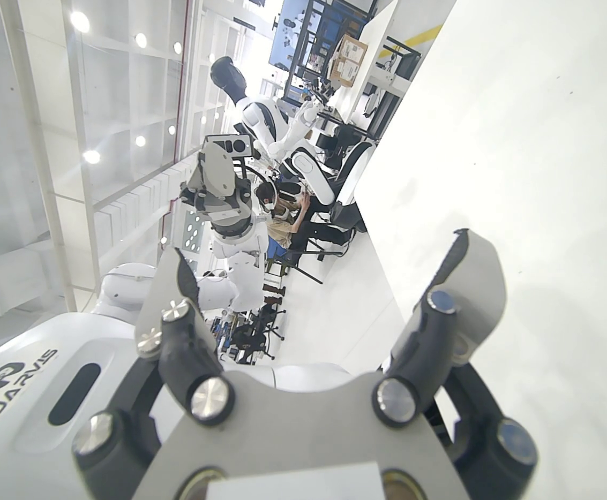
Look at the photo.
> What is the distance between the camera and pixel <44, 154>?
I'd estimate 286.7 centimetres.
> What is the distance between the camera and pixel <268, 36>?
I'd estimate 393.5 centimetres.
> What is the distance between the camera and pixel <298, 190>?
I'd estimate 194.4 centimetres.
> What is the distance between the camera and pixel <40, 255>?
I'd estimate 363.0 centimetres.
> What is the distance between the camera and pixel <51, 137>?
I'd estimate 277.6 centimetres.
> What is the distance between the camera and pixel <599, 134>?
I'd estimate 14.6 centimetres.
